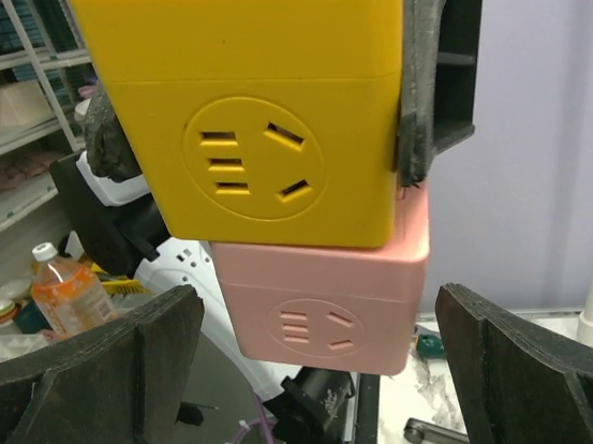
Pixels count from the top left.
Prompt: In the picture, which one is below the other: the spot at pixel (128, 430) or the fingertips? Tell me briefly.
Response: The spot at pixel (128, 430) appears below the fingertips in the picture.

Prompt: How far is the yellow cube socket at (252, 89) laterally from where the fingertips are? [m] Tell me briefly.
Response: For the yellow cube socket at (252, 89): 0.009 m left.

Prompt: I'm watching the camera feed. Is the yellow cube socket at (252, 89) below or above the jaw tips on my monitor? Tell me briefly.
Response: In the picture, the yellow cube socket at (252, 89) is above the jaw tips.

